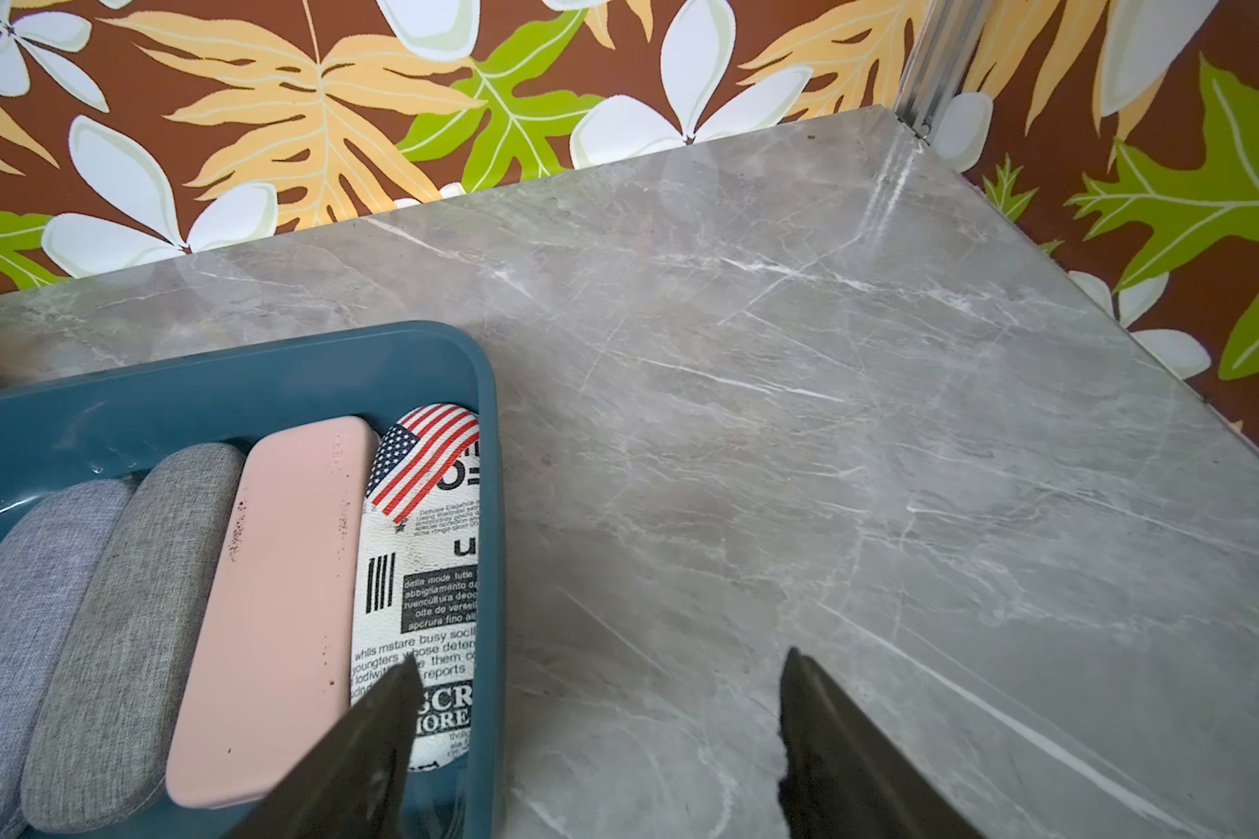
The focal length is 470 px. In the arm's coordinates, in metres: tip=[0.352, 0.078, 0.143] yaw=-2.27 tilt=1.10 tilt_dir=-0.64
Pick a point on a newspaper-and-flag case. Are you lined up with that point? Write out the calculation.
Newspaper-and-flag case: at (427, 556)
Going straight down, the gripper lands at: (629, 744)
Gap right in the image ~ -0.087 m
Gap up in the image ~ 0.066 m
Image right, in the arm's axes = (cos(yaw), sin(yaw)) = (cos(-2.27), sin(-2.27)) = (-0.644, -0.765)
Image up, in the arm's axes = (-sin(yaw), cos(yaw)) = (0.765, -0.644)
Move = gap right * image right + gap up * image up = -0.087 * (-0.644, -0.765) + 0.066 * (0.765, -0.644) = (0.107, 0.024) m
New position = tip + move = (0.352, 0.078) + (0.107, 0.024) = (0.459, 0.102) m
Length of the move = sqrt(0.107**2 + 0.024**2) = 0.110 m
Lined up (within 0.02 m)? 0.110 >= 0.02, so no
